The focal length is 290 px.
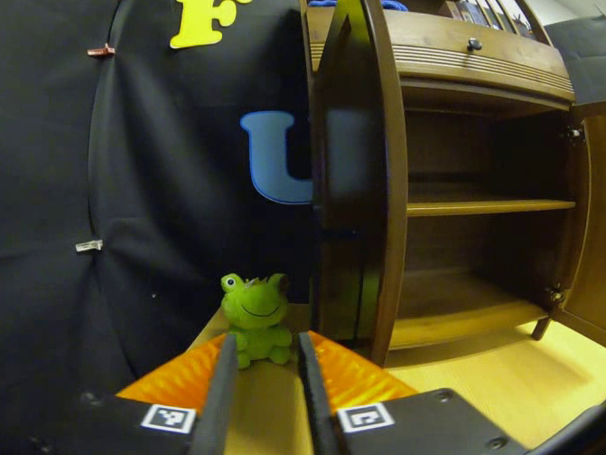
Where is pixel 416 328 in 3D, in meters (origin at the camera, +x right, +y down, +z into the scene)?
(0.243, 0.243, 0.543)

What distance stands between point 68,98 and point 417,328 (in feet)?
3.639

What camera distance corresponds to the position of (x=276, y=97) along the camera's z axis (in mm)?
767

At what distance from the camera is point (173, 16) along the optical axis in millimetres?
662

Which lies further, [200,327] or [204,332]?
[200,327]

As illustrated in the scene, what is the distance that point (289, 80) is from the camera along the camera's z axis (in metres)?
0.758

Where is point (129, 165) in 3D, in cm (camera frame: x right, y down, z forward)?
(-53.3, -21.2, 75.7)

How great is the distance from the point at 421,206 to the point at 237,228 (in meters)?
0.589

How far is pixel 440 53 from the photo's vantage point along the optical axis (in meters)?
0.348

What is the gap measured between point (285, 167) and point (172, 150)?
13.83 inches

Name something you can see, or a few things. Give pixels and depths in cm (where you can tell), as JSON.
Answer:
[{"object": "green frog toy", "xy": [256, 315], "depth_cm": 54.0}, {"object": "light wooden floor", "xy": [500, 405]}]

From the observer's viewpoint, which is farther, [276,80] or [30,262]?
[276,80]

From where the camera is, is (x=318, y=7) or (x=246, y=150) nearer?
(x=318, y=7)

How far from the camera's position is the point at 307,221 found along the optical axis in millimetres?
857

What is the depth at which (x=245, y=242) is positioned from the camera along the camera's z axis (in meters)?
0.868

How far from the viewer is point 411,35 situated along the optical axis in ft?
1.131

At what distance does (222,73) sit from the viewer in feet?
2.413

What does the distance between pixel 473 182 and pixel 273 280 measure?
615mm
